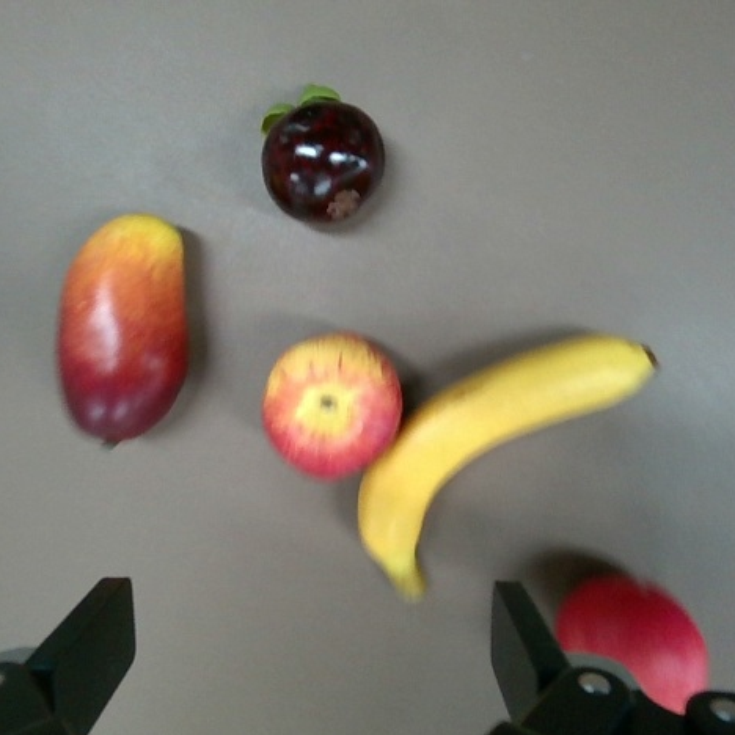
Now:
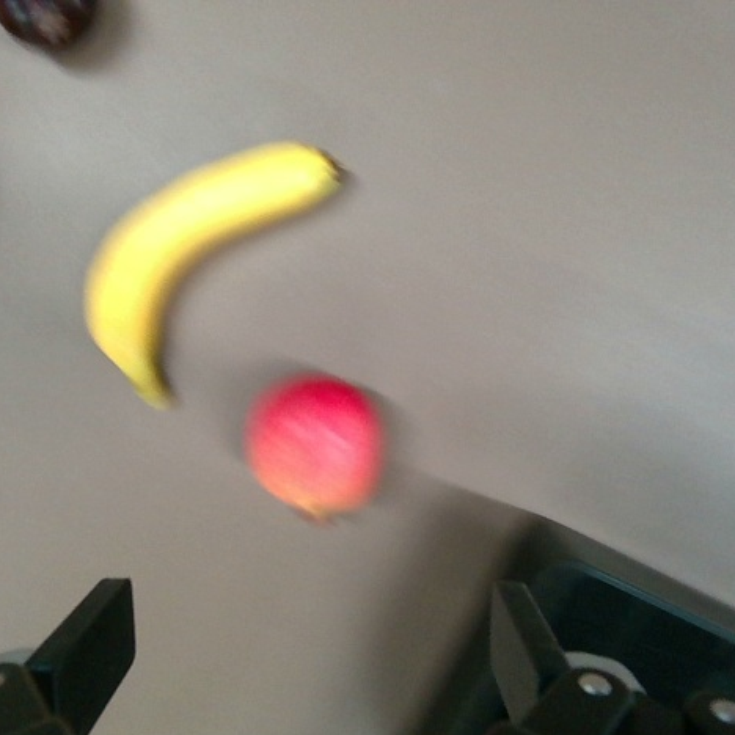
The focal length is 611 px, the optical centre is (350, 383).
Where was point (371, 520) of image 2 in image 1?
hidden
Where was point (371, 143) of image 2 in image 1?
[673, 318]
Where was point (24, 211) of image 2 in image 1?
[264, 384]
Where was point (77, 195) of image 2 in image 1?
hidden
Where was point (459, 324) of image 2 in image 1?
out of view
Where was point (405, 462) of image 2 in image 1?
hidden
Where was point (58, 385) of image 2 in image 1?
[297, 570]
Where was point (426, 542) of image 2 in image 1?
hidden
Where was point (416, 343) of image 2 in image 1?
[709, 531]
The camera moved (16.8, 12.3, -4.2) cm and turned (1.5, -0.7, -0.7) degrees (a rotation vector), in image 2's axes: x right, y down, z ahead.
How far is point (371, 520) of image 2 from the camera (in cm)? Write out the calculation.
Match in image 1: hidden, so can't triangulate
Depth: about 40.3 cm
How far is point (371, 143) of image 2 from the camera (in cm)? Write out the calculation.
Match in image 1: (673, 318)
Lens distortion: small
Without the rotation = (673, 318) rotated by (-1.5, 0.7, 0.7) degrees = (683, 338)
Parallax in x = 683 - 371 = 312 px
Pixels from centre = 683 - 350 = 333 px
Depth = (focal length * move right - pixels from centre * move ahead) / parallax = (611 * 16.8 - 333 * (-4.2)) / 312 = (10264.8 - (-1398.6)) / 312 = 11663.4 / 312 = 37.4 cm
